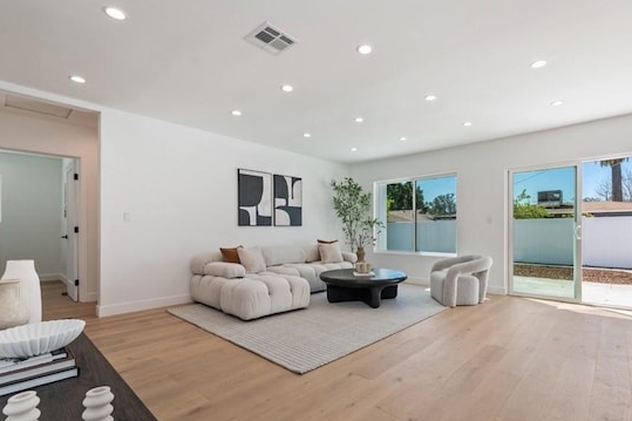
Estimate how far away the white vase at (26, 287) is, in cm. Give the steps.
Edge pixels: (22, 259), (29, 322)
Actual size ≈ 33.0 cm
Size in pixels = √((29 - 22)² + (322 - 259)²) = 63 px
Focal length ≈ 310 px
Distance from the camera = focal length · actual size / size in pixels = 310 · 33.0 / 63 = 162.4 cm
